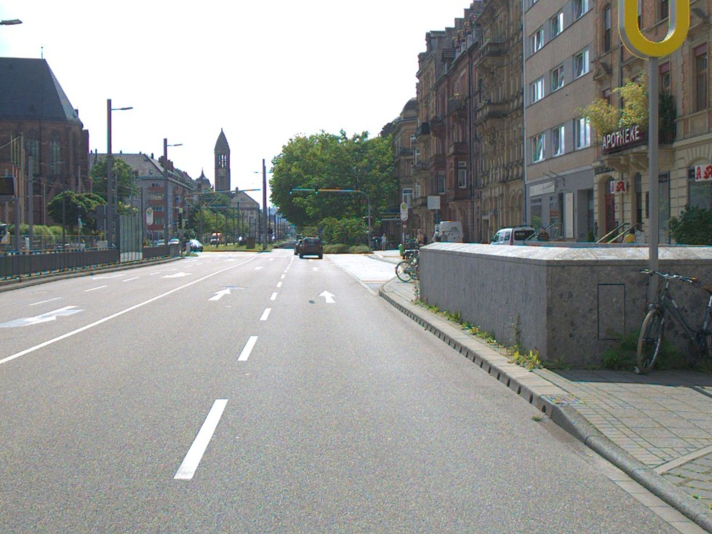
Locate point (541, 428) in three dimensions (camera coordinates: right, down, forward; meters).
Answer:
(1.56, 1.29, 7.74)

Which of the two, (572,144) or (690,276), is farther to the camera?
(572,144)

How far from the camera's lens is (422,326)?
16.7 meters

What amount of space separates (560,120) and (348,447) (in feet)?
146

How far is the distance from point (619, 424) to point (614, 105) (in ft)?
114

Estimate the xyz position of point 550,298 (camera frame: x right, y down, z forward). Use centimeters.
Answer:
(226, 35, 1066)

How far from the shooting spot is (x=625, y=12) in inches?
412

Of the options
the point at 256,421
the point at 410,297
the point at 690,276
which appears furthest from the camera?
the point at 410,297

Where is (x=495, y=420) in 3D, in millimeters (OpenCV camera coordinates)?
(1219, 1280, 8037)

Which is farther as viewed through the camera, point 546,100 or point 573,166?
point 546,100

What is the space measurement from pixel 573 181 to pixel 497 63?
1712cm

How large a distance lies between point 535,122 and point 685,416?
4776 cm

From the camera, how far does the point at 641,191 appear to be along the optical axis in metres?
37.7

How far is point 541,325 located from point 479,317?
381cm

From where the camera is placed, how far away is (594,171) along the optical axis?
43.4 m

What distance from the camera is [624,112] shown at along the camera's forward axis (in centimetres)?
3500

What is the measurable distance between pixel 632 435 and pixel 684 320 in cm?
282

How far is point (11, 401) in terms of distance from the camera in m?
8.45

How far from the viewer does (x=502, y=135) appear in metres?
61.6

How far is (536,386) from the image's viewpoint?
9188mm

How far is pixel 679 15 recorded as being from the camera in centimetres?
1047

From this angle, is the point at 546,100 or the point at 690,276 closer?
the point at 690,276

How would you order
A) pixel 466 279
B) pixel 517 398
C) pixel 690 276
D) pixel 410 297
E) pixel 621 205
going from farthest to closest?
pixel 621 205
pixel 410 297
pixel 466 279
pixel 690 276
pixel 517 398
